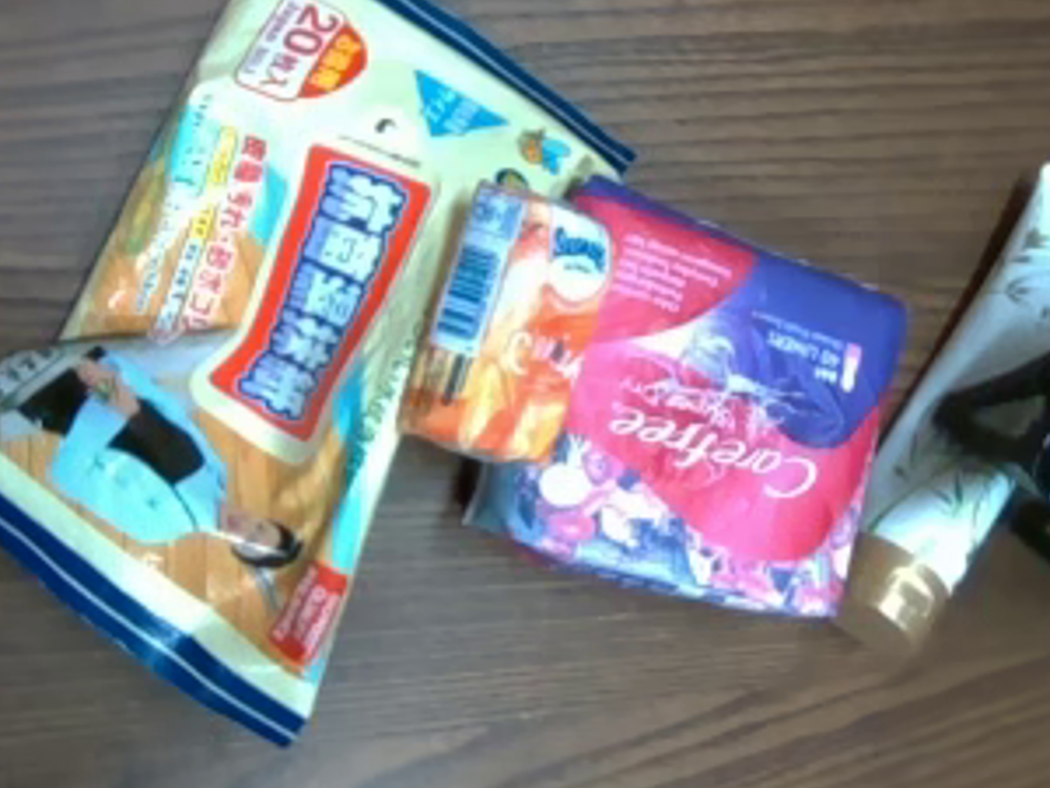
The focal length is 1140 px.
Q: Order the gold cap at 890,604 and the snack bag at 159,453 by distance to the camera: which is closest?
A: snack bag
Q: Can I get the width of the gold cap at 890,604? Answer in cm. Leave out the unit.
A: 3.4
